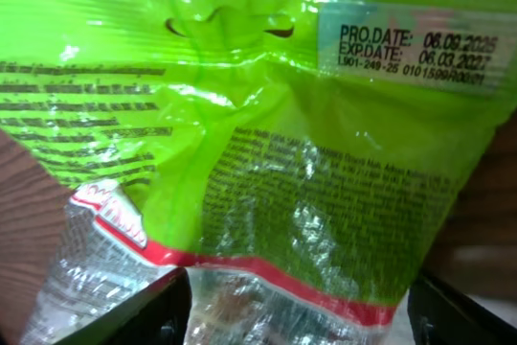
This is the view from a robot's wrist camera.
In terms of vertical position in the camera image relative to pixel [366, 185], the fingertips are further down.
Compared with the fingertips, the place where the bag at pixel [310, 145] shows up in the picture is higher.
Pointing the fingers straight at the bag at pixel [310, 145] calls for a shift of 0.1 inches right and 1.8 inches up.
